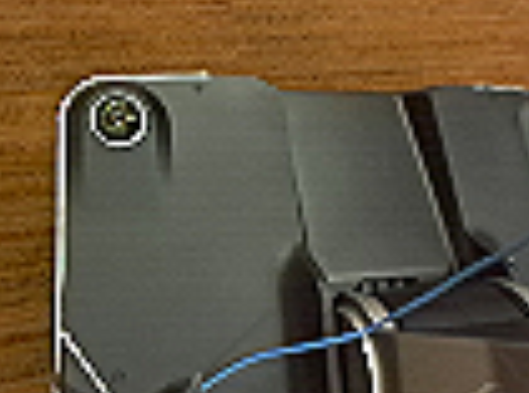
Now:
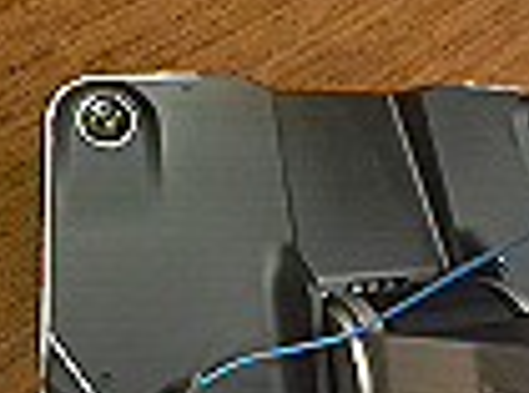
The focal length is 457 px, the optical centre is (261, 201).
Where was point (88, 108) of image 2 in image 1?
moved
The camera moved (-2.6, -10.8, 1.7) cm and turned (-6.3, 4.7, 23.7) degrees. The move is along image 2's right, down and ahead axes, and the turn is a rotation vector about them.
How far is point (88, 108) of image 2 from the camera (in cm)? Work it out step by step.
In image 1: it moved, so can't triangulate
Estimated depth ≈ 43.5 cm
